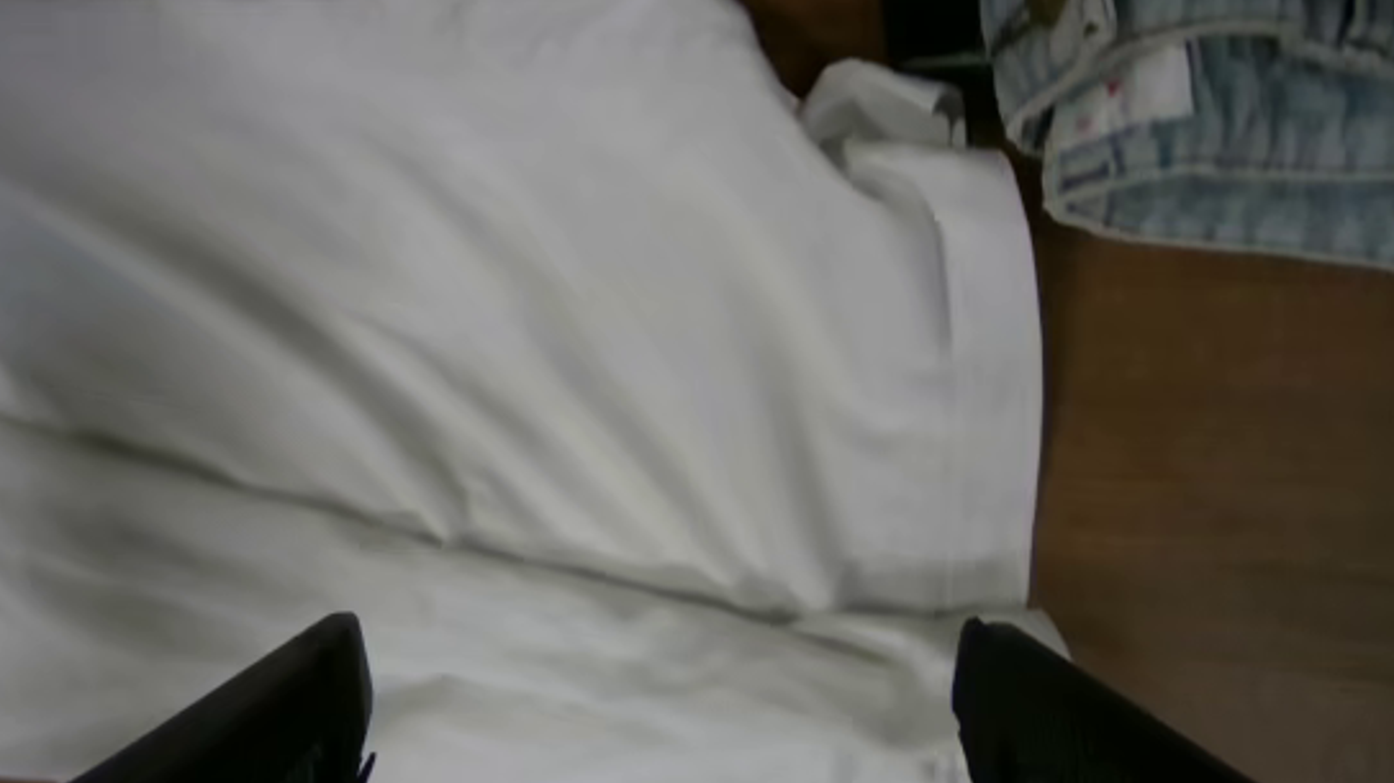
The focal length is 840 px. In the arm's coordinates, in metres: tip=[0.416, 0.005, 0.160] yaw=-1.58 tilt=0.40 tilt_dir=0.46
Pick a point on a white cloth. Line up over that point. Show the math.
White cloth: pixel (406, 317)
Where the gripper would land: (785, 427)
Error right in the picture ≈ -0.131 m
Error up in the picture ≈ 0.034 m
Picture right, in the arm's axes = (cos(yaw), sin(yaw)) = (cos(-1.58), sin(-1.58)) = (-0.009, -1.000)
Picture up, in the arm's axes = (-sin(yaw), cos(yaw)) = (1.000, -0.009)
Move = error right · picture right + error up · picture up = -0.131 · (-0.009, -1.000) + 0.034 · (1.000, -0.009) = (0.035, 0.131) m
Goal = tip + move = (0.416, 0.005) + (0.035, 0.131) = (0.451, 0.136) m
Length of the move = √(0.035² + 0.131²) = 0.136 m
Lined up before the move (within 0.02 m)? 0.136 ≥ 0.02, so no
